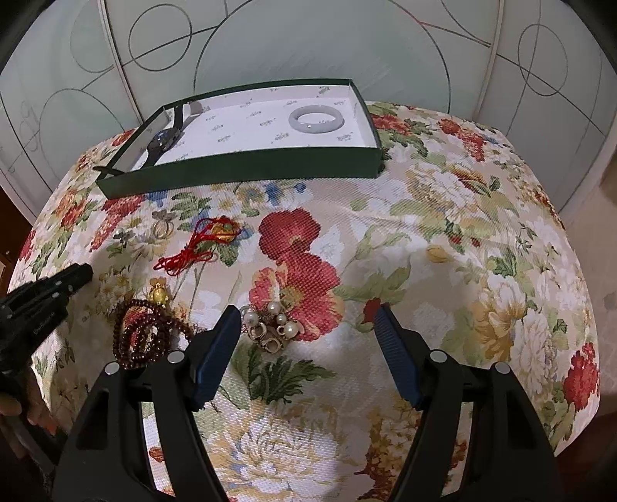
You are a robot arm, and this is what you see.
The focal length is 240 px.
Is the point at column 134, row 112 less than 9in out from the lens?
no
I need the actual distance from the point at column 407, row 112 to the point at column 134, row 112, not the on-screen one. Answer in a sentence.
My estimate is 21.9in.
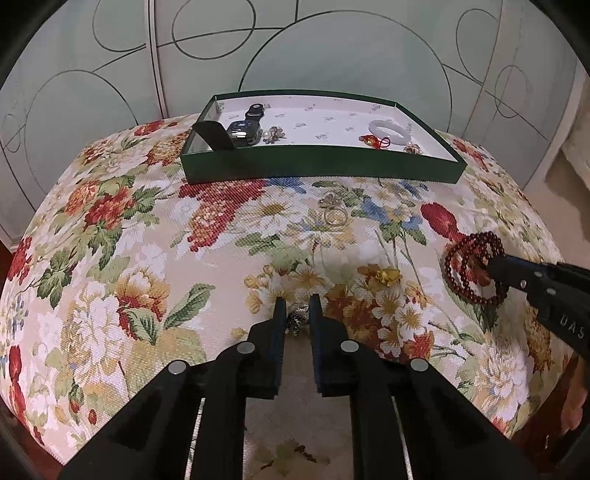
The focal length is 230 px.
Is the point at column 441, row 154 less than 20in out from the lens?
yes
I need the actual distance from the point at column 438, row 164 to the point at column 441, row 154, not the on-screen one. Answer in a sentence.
My estimate is 2.9in.
